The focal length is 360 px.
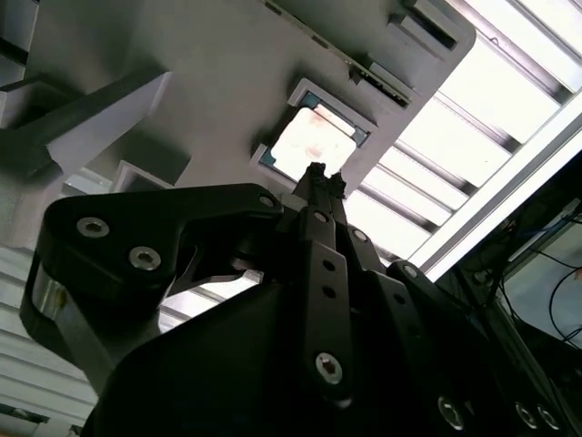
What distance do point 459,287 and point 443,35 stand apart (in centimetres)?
114.2

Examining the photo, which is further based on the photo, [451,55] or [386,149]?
[386,149]

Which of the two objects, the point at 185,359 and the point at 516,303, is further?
the point at 516,303

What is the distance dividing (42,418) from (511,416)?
1030 millimetres

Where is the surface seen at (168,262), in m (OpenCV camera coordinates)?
(-0.026, 0.010, 0.077)

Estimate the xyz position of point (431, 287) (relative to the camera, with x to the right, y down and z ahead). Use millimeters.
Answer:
(45, 22, 114)

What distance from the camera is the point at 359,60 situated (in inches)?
8.30

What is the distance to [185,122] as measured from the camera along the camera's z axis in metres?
0.233

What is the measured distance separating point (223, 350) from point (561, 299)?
1.579 m

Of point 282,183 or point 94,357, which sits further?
point 282,183

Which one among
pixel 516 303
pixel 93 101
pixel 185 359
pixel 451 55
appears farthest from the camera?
pixel 516 303

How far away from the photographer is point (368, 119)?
0.733 feet

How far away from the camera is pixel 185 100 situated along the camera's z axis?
0.739ft

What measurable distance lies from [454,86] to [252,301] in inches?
8.15

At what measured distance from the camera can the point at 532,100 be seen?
228mm

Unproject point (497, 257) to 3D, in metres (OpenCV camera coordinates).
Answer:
(0.718, 0.139, 1.233)

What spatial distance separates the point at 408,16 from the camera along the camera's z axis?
0.177 metres

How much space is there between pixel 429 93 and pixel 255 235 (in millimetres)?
167

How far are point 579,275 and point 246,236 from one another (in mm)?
1494

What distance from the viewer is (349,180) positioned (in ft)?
0.828

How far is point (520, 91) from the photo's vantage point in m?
0.225

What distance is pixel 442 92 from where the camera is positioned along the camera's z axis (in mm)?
225

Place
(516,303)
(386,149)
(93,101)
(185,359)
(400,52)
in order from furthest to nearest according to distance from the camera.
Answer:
(516,303) → (386,149) → (400,52) → (93,101) → (185,359)
